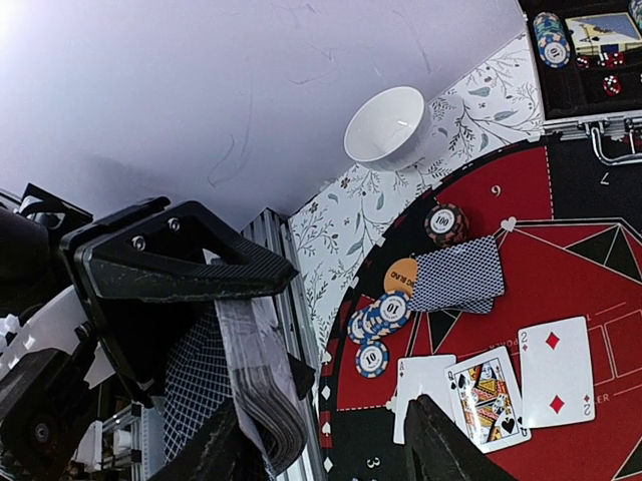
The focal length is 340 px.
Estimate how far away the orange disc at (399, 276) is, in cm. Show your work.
Real size ≈ 3.4 cm
Opposite edges: (398, 289), (402, 258)
Apparent size = √((402 − 398)² + (289 − 258)²) = 31 px
Distance = focal length × real size ÷ apparent size = 340 × 3.4 ÷ 31 = 37.3 cm
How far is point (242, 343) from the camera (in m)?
0.088
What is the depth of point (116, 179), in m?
0.504
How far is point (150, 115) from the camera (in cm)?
44.4
